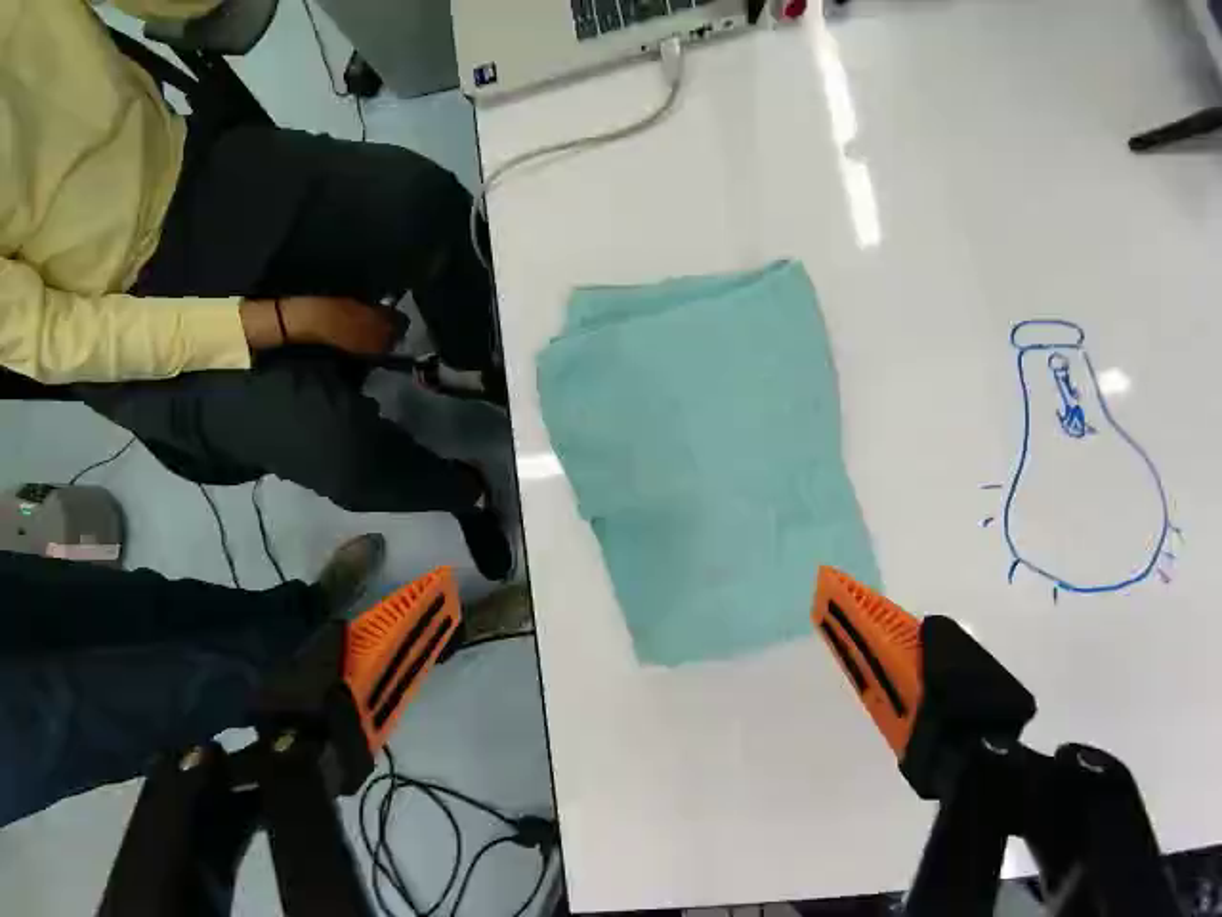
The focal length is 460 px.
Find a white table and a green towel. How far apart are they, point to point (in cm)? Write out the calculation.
White table: at (726, 824), depth: about 26.5 cm
Green towel: at (716, 480), depth: about 28.5 cm
Gap in the image plane: about 20.0 cm
Depth gap = 28.5 - 26.5 = 2.0 cm
Straight-line distance = sqrt(gap in the image plane^2 + depth gap^2) = sqrt(20.0^2 + 2.0^2) = 20.1 cm
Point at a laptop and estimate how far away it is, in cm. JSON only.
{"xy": [556, 42], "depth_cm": 34.2}
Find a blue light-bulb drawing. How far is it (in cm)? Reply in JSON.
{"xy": [1022, 488], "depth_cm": 27.3}
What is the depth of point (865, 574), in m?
0.27
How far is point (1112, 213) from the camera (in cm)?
28.5
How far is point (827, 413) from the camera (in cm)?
28.3
